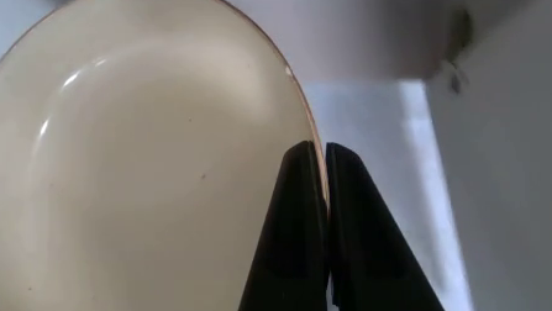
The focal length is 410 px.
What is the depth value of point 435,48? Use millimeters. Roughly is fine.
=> Approximately 575 millimetres
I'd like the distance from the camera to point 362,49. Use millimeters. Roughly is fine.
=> Approximately 626 millimetres
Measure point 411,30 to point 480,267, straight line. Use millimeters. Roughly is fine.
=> Approximately 364 millimetres
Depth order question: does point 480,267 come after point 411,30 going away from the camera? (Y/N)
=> N
